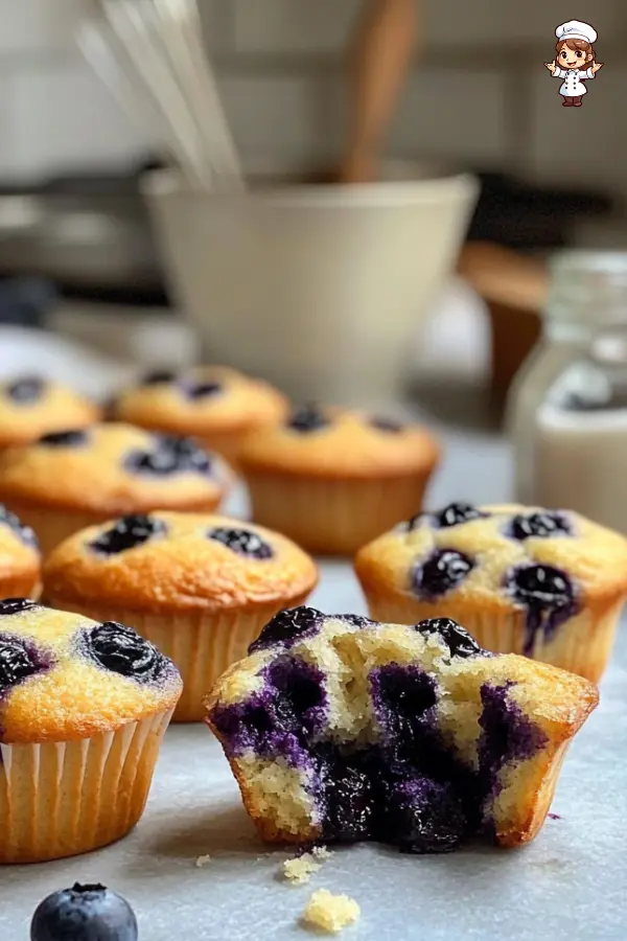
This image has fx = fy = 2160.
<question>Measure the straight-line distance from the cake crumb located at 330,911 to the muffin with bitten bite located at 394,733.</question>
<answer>42 mm</answer>
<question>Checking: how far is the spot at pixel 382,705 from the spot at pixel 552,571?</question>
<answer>69 mm</answer>
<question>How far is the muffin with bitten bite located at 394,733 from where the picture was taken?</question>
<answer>415 mm</answer>
